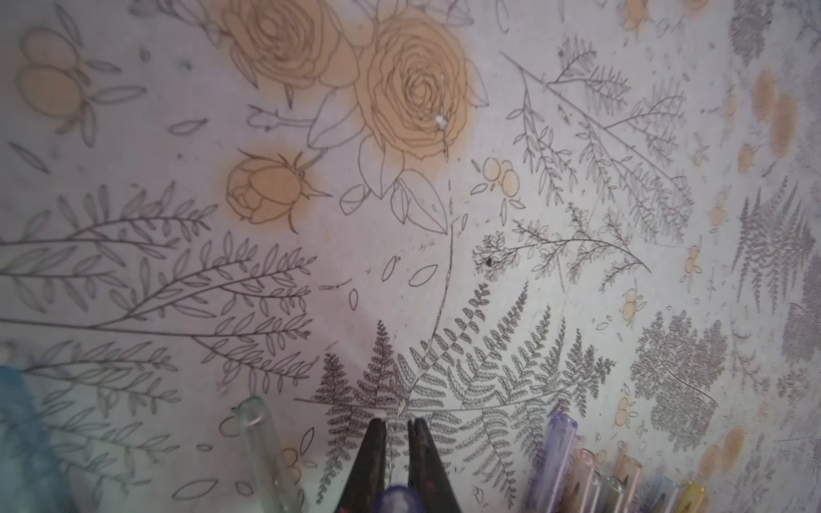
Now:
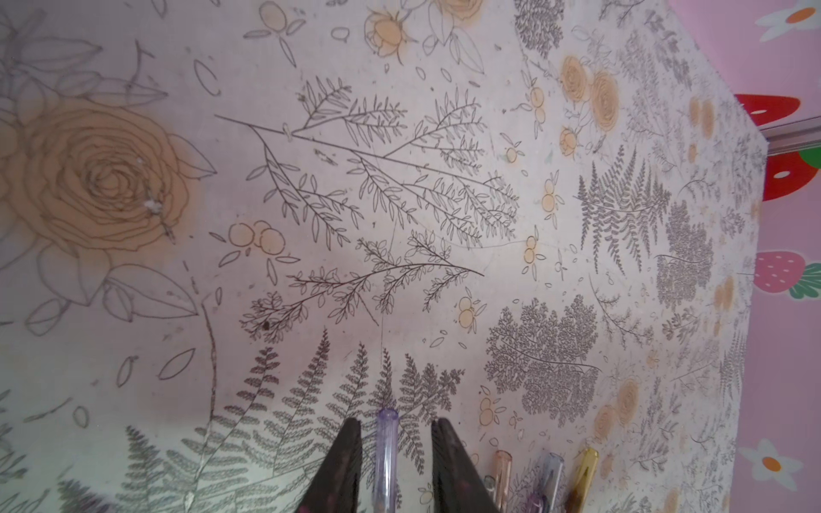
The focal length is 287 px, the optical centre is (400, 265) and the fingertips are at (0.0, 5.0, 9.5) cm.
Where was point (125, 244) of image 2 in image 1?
[416, 151]
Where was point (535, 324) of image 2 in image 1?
[678, 337]
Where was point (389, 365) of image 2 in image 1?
[563, 336]
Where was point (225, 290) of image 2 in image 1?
[469, 217]
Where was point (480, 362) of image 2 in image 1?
[629, 359]
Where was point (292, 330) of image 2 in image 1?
[505, 273]
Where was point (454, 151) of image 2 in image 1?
[657, 139]
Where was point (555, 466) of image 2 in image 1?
[668, 490]
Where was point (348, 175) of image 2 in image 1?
[576, 137]
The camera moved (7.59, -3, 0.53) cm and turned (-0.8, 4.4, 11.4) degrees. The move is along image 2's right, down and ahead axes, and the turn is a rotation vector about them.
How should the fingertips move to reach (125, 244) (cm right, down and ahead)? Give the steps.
In image 1: (416, 151)
Lens distortion: small
Without the rotation = (416, 151) rotated by (0.8, -4.4, -11.4) degrees = (371, 147)
Disparity in x = 371 - 125 = 246 px
Pixels from centre = 371 - 400 = -29 px
Depth = (focal length * move right - pixels from centre * move ahead) / disparity = (287 * 7.59 - (-29) * 0.53) / 246 = (2178.33 - (-15.37)) / 246 = 2193.7 / 246 = 8.9 cm
Right of the camera = (x - centre x) * depth / focal length = (125 - 400) * 8.9 / 287 = -8.5 cm
Down from the camera = (y - centre y) * depth / focal length = (244 - 265) * 8.9 / 287 = -0.7 cm
Offset = (right, down, depth) - fingertips = (-8.5, -0.7, 8.9) - (0.0, 5.0, 9.5) = (-8.5, -5.7, -0.6) cm
If I closed now, would that point be between the fingertips? no
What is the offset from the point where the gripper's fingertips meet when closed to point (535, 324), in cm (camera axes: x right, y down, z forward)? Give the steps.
In image 1: (678, 337)
Lens distortion: small
Without the rotation = (678, 337) rotated by (0.8, -4.4, -11.4) degrees = (645, 278)
Disparity in x = 645 - 535 = 110 px
Pixels from centre = 645 - 400 = 245 px
Depth = (focal length * move right - pixels from centre * move ahead) / disparity = (287 * 7.59 - 245 * 0.53) / 110 = (2178.33 - 129.85) / 110 = 2048.48 / 110 = 18.6 cm
Right of the camera ≈ 8.7 cm
Down from the camera ≈ 3.5 cm
Offset = (right, down, depth) - fingertips = (8.7, 3.5, 18.6) - (0.0, 5.0, 9.5) = (8.7, -1.5, 9.1) cm
If I closed now, would that point be between the fingertips? no
